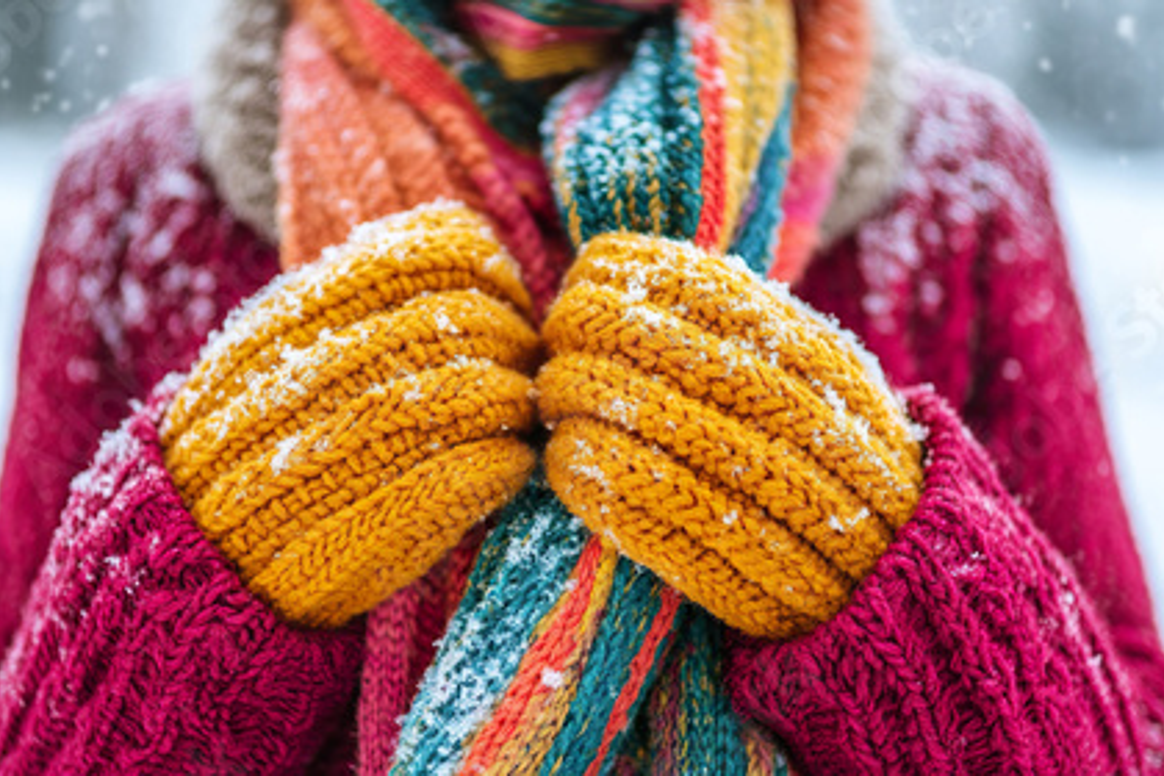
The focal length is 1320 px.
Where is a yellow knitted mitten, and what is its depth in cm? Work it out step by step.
Pixel: (361, 417)
Endpoints: (245, 577), (494, 239)
Apparent size = √((494 − 245)² + (577 − 239)²) = 420 px
Actual size ≈ 13.0 cm
Distance = focal length × actual size / apparent size = 1320 × 13.0 / 420 = 40.9 cm
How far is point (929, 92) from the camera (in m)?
0.583
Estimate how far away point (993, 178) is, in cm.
56.0
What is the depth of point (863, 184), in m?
0.528
